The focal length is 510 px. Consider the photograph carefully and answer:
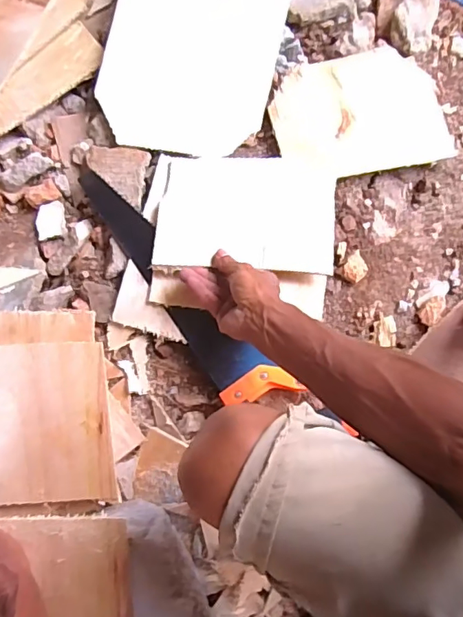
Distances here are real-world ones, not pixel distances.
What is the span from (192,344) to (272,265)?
138mm

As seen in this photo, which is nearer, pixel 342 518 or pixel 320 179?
pixel 342 518

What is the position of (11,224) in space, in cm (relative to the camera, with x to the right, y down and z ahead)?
(-30.2, -11.4, 68.7)

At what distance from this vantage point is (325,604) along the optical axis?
36.9 cm

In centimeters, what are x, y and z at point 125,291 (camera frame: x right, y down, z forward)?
(-13.6, -2.1, 64.3)

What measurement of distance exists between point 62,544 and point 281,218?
1.493 ft

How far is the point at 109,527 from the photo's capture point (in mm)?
510

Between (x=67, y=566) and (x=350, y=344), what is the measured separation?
37.7cm

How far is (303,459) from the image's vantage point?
14.42 inches

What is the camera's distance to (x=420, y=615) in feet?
1.133

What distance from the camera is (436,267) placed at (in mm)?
689

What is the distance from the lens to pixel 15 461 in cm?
57.4

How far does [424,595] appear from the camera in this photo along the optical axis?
346mm

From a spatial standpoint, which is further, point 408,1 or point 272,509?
point 408,1

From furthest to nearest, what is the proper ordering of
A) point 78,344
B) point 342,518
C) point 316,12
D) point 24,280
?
point 316,12 > point 24,280 > point 78,344 > point 342,518

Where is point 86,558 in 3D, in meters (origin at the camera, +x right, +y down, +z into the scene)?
(-0.155, 0.268, 0.510)

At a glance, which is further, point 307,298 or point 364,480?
point 307,298

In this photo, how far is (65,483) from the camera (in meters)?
0.575

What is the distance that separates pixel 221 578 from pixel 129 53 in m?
0.680

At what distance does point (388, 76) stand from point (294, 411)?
0.507m

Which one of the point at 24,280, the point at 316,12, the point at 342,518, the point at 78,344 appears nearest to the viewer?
the point at 342,518

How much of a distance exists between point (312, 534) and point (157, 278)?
1.255ft

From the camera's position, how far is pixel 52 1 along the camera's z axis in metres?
0.690
